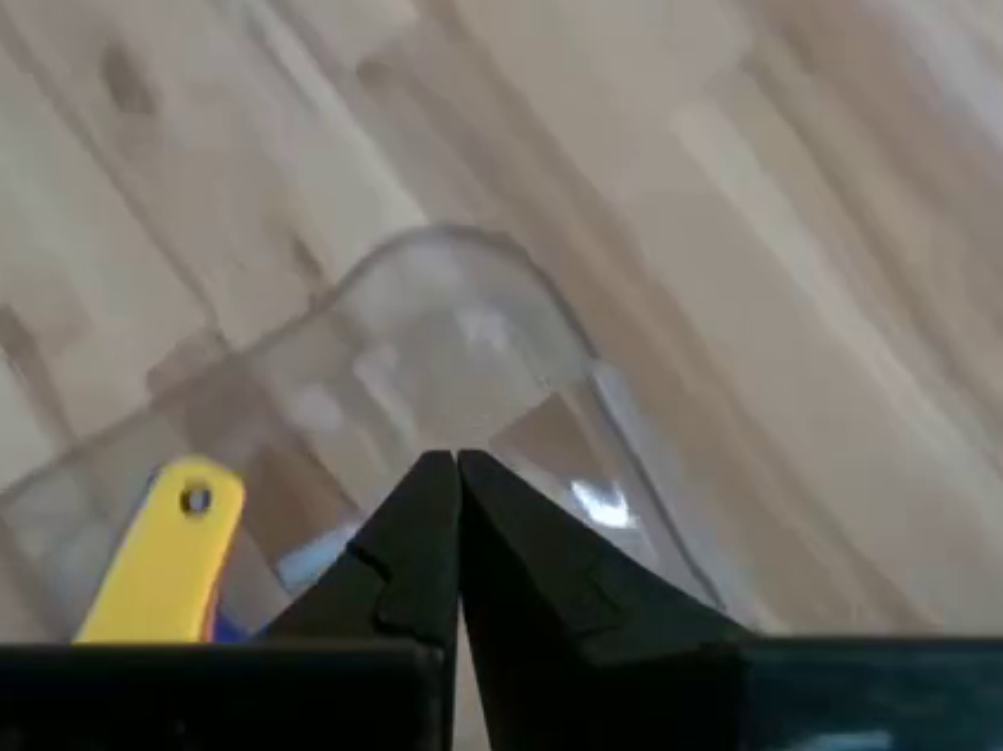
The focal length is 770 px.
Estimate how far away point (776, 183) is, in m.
0.267
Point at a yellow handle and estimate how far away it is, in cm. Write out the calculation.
Location: (155, 600)
Edges: (124, 541), (214, 584)
Apparent span = √((214 - 124)² + (584 - 541)²) = 100 px
True span ≈ 3.2 cm
Distance = focal length × true span / apparent span = 770 × 3.2 / 100 = 24.6 cm
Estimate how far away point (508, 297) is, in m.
0.285
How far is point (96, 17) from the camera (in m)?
0.315
